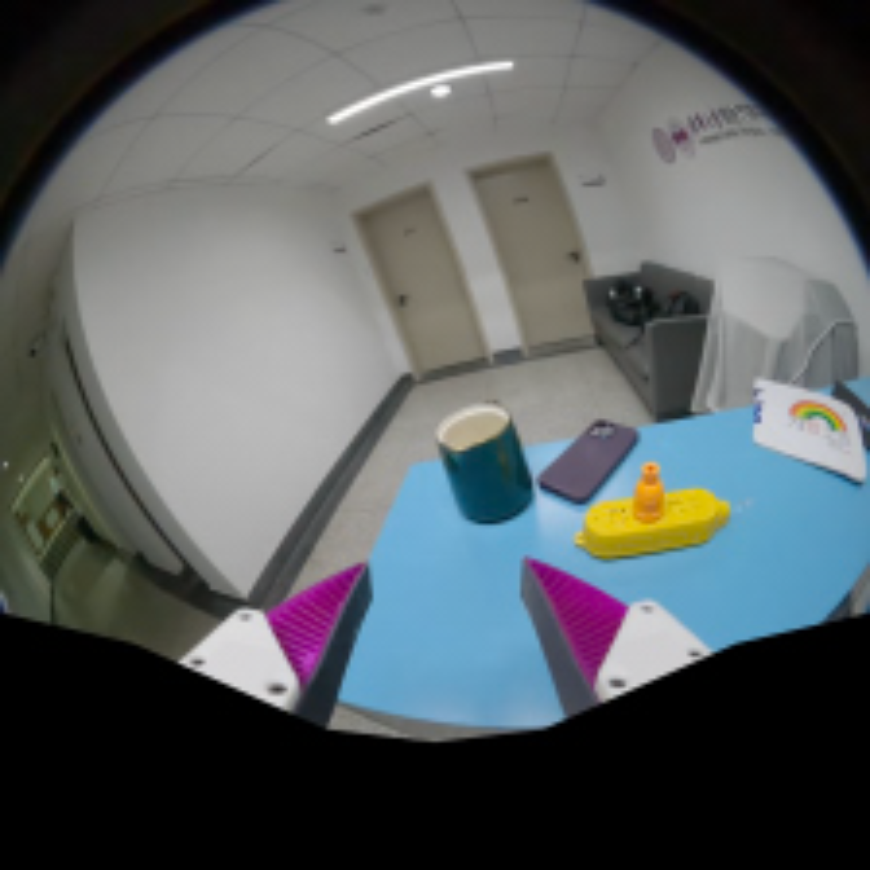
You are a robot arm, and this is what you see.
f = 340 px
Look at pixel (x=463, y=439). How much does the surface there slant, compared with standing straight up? around 87°
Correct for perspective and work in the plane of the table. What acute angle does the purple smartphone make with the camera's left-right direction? around 36°
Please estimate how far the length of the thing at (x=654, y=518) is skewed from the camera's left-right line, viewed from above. around 16°
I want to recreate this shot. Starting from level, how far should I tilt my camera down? around 27°
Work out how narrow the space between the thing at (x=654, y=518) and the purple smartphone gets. around 56mm
